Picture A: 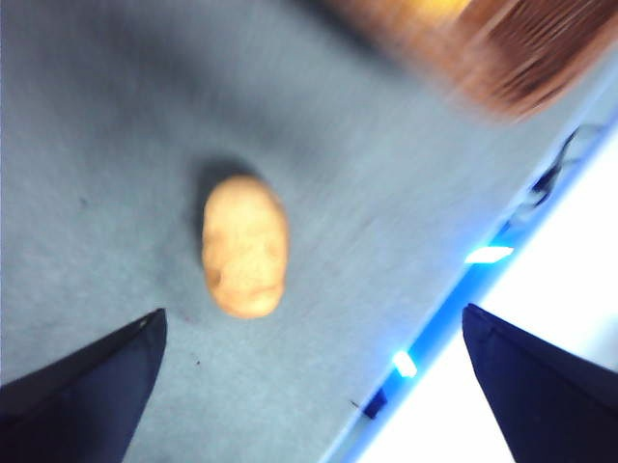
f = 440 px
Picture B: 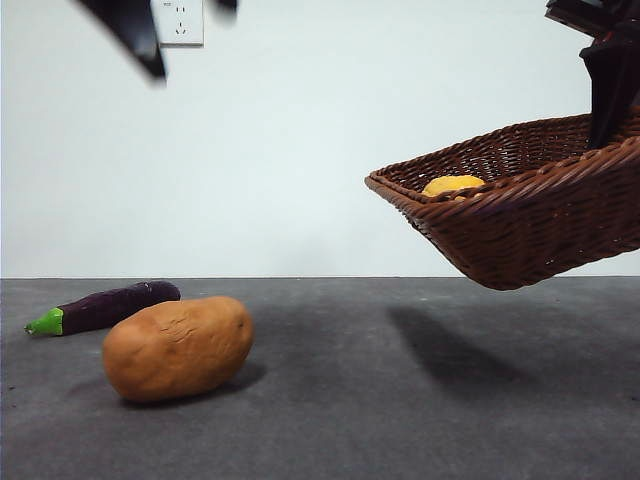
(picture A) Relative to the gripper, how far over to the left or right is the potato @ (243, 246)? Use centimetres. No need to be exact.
left: 5cm
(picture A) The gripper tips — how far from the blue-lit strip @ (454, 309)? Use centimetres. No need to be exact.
25cm
